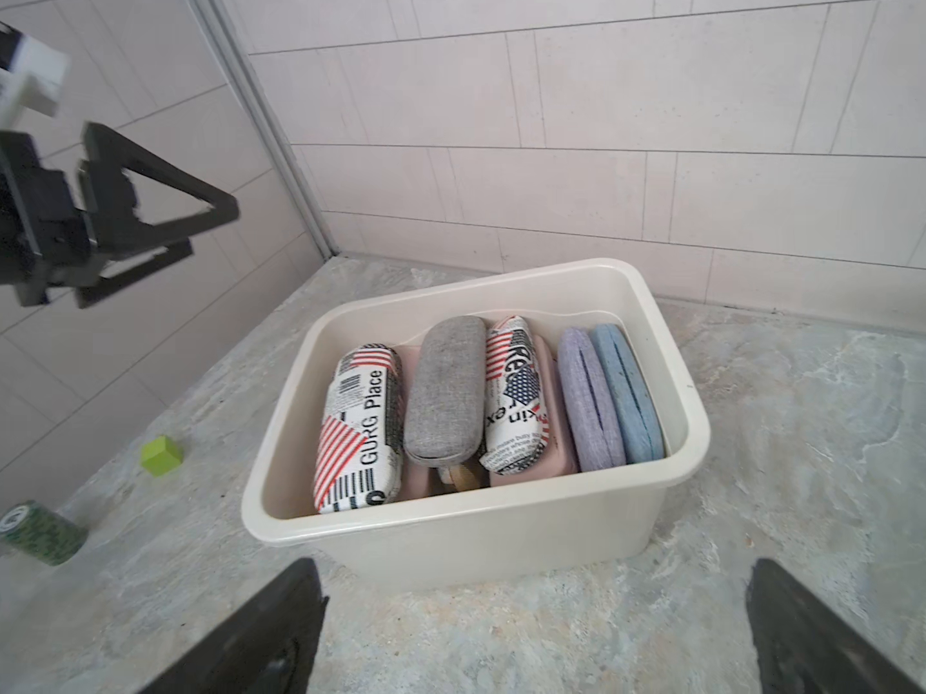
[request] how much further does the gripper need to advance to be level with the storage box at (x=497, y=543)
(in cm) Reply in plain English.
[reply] Along the tool axis, the storage box at (x=497, y=543) sits beyond the tool tip by 17 centimeters.
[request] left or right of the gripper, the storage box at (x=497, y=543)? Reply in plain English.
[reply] Relative to my fingers, the storage box at (x=497, y=543) is on my left.
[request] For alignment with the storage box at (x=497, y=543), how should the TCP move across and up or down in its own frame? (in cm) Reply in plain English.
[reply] The sideways and vertical offset from the gripper's axis to the storage box at (x=497, y=543) is 2 centimeters left and 20 centimeters down.
